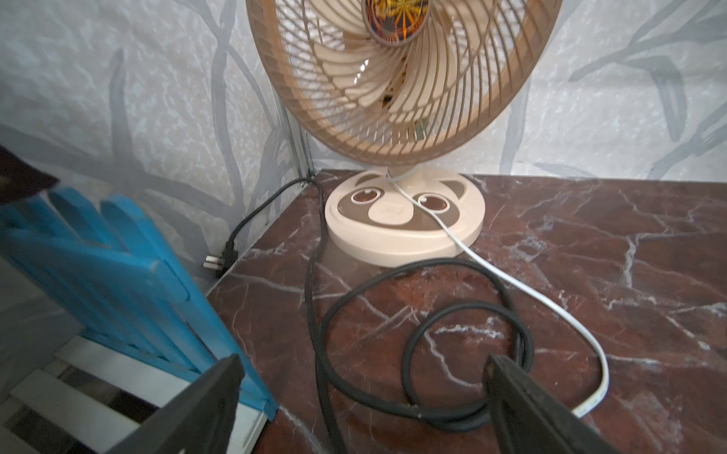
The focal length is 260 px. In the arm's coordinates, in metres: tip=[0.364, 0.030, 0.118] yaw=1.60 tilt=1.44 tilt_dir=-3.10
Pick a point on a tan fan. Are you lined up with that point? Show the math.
Tan fan: at (401, 78)
Spot straight below the gripper: below the picture
Error right in the picture: about 0.042 m
Error up in the picture: about 0.189 m
Picture right, in the arm's axes = (cos(yaw), sin(yaw)) = (cos(1.60), sin(1.60)) = (-0.029, 1.000)
Picture up, in the arm's axes = (-sin(yaw), cos(yaw)) = (-1.000, -0.029)
Move = error right * picture right + error up * picture up = 0.042 * (-0.029, 1.000) + 0.189 * (-1.000, -0.029) = (-0.190, 0.037) m
Target = tip + move = (0.364, 0.030) + (-0.190, 0.037) = (0.174, 0.067) m
Length of the move = sqrt((-0.190)^2 + 0.037^2) = 0.194 m
Lined up (within 0.02 m)? 0.194 >= 0.02, so no
